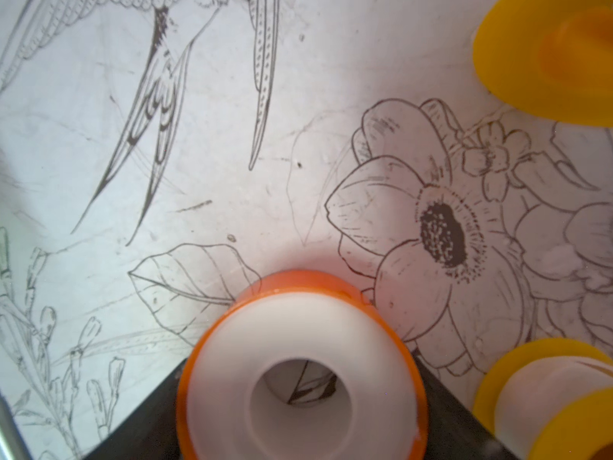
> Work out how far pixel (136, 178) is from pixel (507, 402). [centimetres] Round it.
15 centimetres.
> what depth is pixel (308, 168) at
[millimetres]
95 millimetres.
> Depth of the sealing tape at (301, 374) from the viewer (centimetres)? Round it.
10 centimetres.
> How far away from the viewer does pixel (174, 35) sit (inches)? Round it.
4 inches.
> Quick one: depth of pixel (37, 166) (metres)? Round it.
0.10 metres.
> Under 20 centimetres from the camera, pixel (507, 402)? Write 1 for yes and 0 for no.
1
